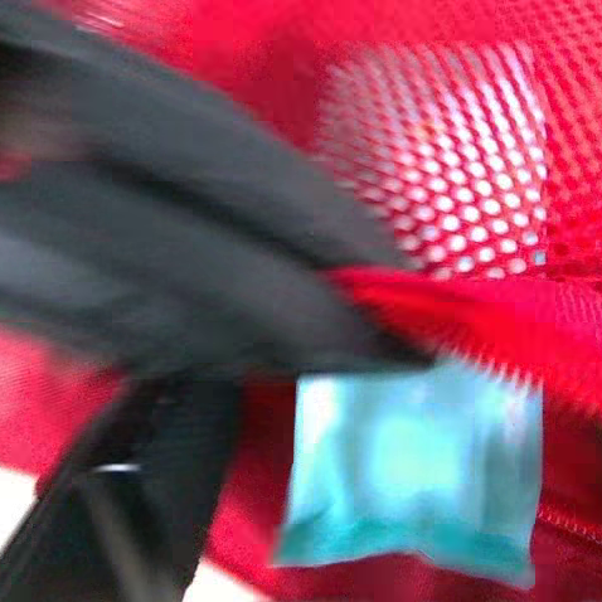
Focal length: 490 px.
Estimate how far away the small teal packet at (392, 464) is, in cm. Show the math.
Physical size ≈ 4.2 cm
Edge pixels: (294, 456), (541, 478)
Apparent size = √((541 − 294)² + (478 − 456)²) = 248 px
Distance = focal length × physical size / apparent size = 490 × 4.2 / 248 = 8.3 cm
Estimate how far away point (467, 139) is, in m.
0.093
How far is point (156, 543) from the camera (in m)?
0.063
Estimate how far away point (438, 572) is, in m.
0.088
